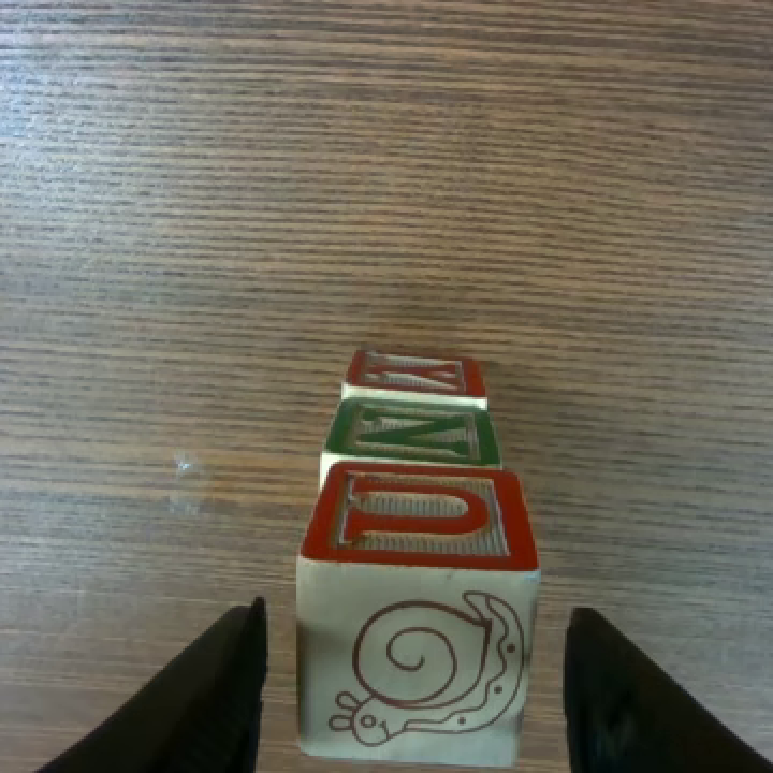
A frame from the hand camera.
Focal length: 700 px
Input: Work out how the tool tip must move in its own frame to touch the small whitish wooden letter cube at (417, 565). Give it in mm. No need to be exact. Leave out the unit. Count left and down and forward as positive.
Output: (-1, -16, -3)
Input: Work out how much the end effector should move sideways and vertically to point at the snail. Give it in mm. No need to be exact. Leave out the unit. Use signs: + is left and down.
Output: (-1, -7)
